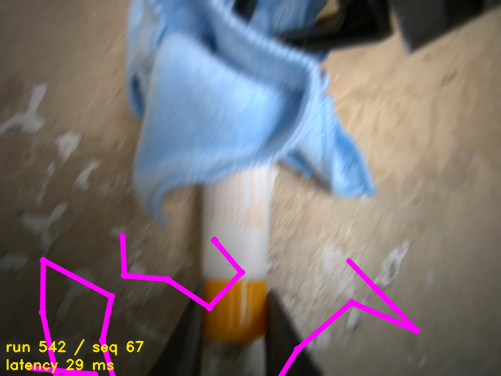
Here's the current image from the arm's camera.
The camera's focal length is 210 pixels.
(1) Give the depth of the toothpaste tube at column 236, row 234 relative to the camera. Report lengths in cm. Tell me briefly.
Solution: Approximately 10cm.
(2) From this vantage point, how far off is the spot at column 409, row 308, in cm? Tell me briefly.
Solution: Maybe 12cm.
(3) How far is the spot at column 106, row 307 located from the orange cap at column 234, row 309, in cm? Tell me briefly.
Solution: It's about 7cm.
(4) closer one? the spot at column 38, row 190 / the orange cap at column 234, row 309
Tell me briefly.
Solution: The nearer one is the orange cap at column 234, row 309.
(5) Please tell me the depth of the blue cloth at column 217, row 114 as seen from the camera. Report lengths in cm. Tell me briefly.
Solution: I'd estimate 8cm.
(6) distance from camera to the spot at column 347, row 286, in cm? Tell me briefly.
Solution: Maybe 12cm.
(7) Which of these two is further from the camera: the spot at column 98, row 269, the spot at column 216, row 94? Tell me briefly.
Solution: I'd go with the spot at column 98, row 269.
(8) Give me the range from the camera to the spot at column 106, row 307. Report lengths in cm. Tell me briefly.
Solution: Approximately 10cm.
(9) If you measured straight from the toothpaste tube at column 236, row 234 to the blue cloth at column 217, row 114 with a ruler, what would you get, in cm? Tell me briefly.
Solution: The distance is about 5cm.
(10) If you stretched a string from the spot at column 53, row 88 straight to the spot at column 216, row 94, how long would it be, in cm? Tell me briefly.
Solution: I get 13cm.
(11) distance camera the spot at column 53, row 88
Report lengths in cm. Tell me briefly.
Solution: 12cm, roughly.
